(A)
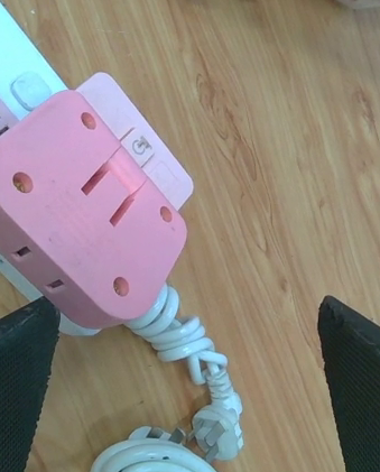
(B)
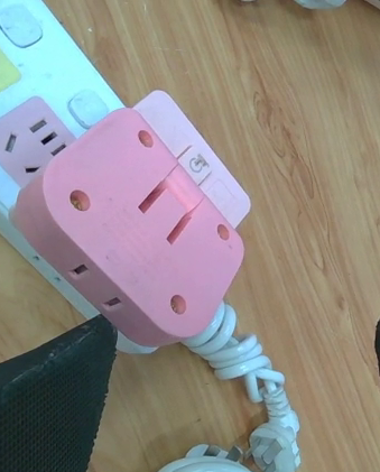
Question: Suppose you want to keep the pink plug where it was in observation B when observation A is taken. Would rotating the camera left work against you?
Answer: no

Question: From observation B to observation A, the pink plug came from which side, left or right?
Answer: right

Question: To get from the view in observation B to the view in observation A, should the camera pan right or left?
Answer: right

